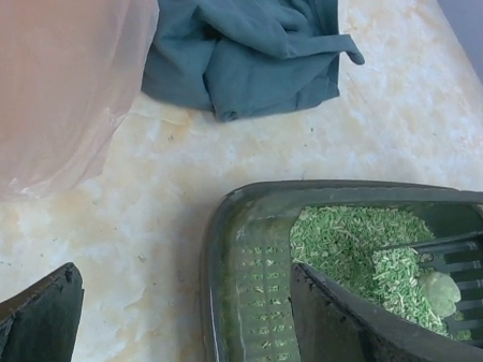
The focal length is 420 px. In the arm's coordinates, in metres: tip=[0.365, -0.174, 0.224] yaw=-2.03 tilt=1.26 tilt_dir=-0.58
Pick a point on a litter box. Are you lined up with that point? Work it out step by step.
Litter box: at (250, 338)
Spot straight below the gripper: (100, 334)
Error right in the picture ≈ 0.097 m
Error up in the picture ≈ -0.006 m
Picture right, in the arm's axes = (cos(yaw), sin(yaw)) = (cos(-2.03), sin(-2.03)) = (-0.443, -0.896)
Picture up, in the arm's axes = (-sin(yaw), cos(yaw)) = (0.896, -0.443)
Move = error right × picture right + error up × picture up = 0.097 × (-0.443, -0.896) + (-0.006) × (0.896, -0.443) = (-0.048, -0.084) m
Goal = tip + move = (0.365, -0.174) + (-0.048, -0.084) = (0.317, -0.258) m
Distance to move = √((-0.048)² + (-0.084)²) = 0.097 m
Lined up (within 0.02 m)? 0.097 ≥ 0.02, so no
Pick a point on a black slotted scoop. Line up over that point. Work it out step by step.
Black slotted scoop: at (482, 260)
Spot straight below the gripper: (100, 334)
Error right in the picture ≈ 0.282 m
Error up in the picture ≈ 0.056 m
Picture right, in the arm's axes = (cos(yaw), sin(yaw)) = (cos(-2.03), sin(-2.03)) = (-0.443, -0.896)
Picture up, in the arm's axes = (-sin(yaw), cos(yaw)) = (0.896, -0.443)
Move = error right × picture right + error up × picture up = 0.282 × (-0.443, -0.896) + 0.056 × (0.896, -0.443) = (-0.075, -0.277) m
Goal = tip + move = (0.365, -0.174) + (-0.075, -0.277) = (0.290, -0.451) m
Distance to move = √((-0.075)² + (-0.277)²) = 0.287 m
Lined up already (within 0.02 m)? 0.287 ≥ 0.02, so no
